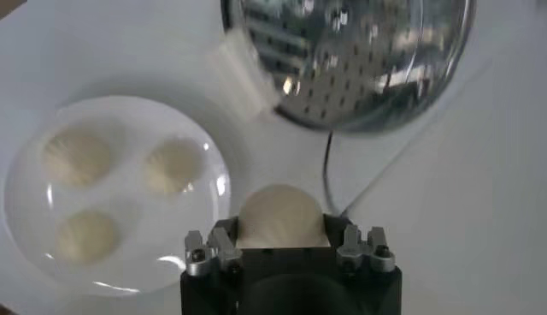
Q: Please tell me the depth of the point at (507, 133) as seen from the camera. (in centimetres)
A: Looks like 62.8 cm.
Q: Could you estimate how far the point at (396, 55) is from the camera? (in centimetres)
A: It's about 39.3 cm away.
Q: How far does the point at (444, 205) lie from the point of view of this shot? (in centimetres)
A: It's roughly 64.3 cm from the lens.
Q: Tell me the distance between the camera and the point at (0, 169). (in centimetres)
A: Close to 38.4 cm.
